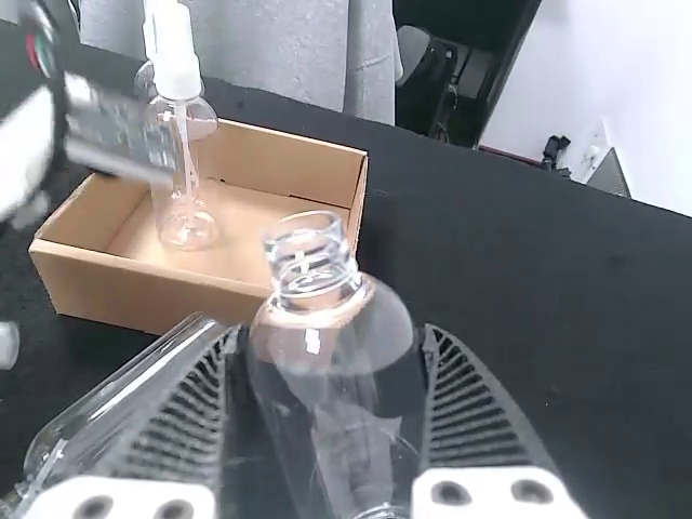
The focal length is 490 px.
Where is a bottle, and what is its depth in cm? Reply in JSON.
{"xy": [186, 226], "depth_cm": 29.1}
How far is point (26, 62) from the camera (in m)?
0.43
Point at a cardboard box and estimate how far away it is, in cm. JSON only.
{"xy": [106, 270], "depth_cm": 22.3}
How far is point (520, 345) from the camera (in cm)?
29.1
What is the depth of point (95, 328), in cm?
26.3
